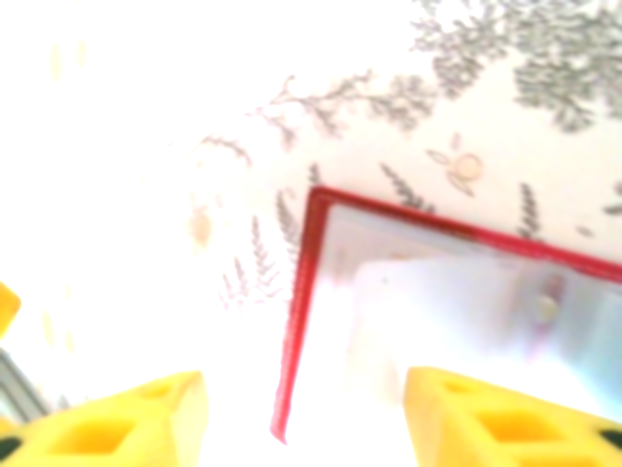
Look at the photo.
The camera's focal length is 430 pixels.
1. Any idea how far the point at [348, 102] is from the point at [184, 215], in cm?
10.5 cm
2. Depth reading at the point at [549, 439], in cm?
6.7 cm
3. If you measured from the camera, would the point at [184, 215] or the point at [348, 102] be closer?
the point at [348, 102]
